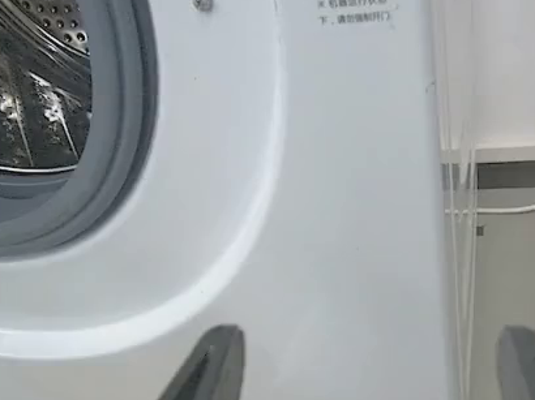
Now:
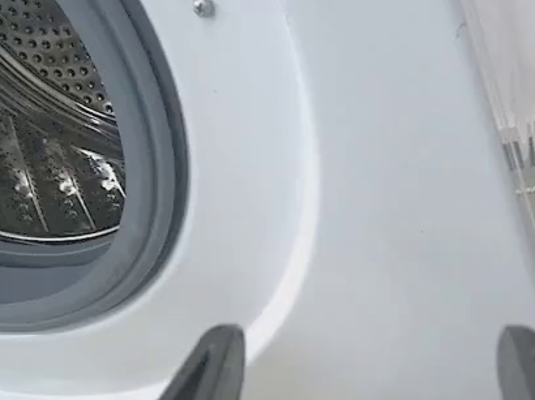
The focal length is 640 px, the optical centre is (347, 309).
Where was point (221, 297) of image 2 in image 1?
[157, 263]
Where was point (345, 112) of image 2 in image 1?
[312, 130]
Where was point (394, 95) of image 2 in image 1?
[360, 127]
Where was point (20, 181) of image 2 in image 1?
out of view
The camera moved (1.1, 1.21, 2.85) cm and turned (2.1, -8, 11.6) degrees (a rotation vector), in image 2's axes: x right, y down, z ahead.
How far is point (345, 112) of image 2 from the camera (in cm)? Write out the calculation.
Match in image 1: (312, 130)
Lens distortion: small
With the camera's turn undone = (312, 130) rotated by (-2.1, 8, -11.6) degrees = (368, 157)
Disparity in y = 157 - 112 = 45 px
Pixels from centre = 157 - 309 = -152 px
Depth = (focal length * move down - pixels from centre * move ahead) / disparity = (640 * 1.21 - (-152) * 2.85) / 45 = (774.4 - (-433.2)) / 45 = 1207.6 / 45 = 26.8 cm
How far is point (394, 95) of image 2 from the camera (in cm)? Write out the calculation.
Match in image 1: (360, 127)
Lens distortion: small
With the camera's turn undone = (360, 127) rotated by (-2.1, 8, -11.6) degrees = (414, 143)
Disparity in y = 143 - 95 = 48 px
Pixels from centre = 143 - 309 = -166 px
Depth = (focal length * move down - pixels from centre * move ahead) / disparity = (640 * 1.21 - (-166) * 2.85) / 48 = (774.4 - (-473.1)) / 48 = 1247.5 / 48 = 26.0 cm
